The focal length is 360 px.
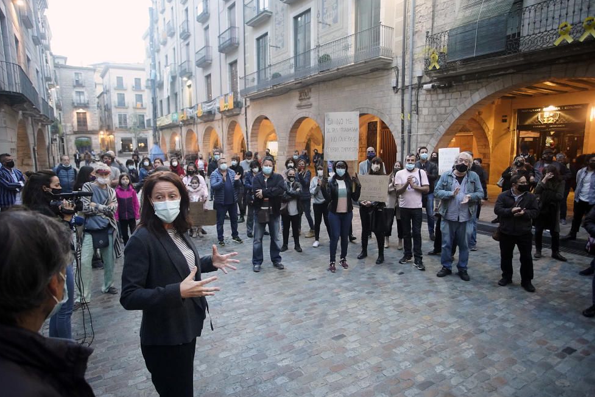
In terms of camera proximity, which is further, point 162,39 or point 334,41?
point 162,39

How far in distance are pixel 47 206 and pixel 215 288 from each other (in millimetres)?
2996

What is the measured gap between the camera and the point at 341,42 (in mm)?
13944

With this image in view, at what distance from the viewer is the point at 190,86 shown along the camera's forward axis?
98.0 ft

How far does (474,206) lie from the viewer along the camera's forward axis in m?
5.82

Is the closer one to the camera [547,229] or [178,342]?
[178,342]

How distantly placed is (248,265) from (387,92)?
8805mm

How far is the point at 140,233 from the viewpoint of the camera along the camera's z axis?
218 cm

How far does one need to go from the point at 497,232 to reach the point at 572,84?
9556 millimetres

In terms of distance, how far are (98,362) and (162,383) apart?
6.22ft

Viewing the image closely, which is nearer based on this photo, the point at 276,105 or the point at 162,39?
the point at 276,105

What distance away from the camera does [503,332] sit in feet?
13.4

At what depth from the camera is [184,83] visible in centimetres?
3114

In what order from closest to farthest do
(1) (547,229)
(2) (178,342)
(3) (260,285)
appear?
(2) (178,342) < (3) (260,285) < (1) (547,229)

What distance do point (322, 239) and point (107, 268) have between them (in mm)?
4670

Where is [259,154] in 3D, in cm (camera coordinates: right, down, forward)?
(-228, -266, 2148)

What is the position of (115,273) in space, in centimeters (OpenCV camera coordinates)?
(-328, 134, 638)

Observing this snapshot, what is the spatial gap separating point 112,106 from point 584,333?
199 ft

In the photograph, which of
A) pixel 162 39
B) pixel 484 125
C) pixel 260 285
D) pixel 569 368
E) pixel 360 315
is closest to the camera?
pixel 569 368

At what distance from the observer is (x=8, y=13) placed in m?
14.3

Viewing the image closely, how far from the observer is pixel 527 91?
12.8 metres

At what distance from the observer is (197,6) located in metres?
26.5

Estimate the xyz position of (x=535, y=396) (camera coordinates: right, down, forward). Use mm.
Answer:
(2030, 1690, 3053)
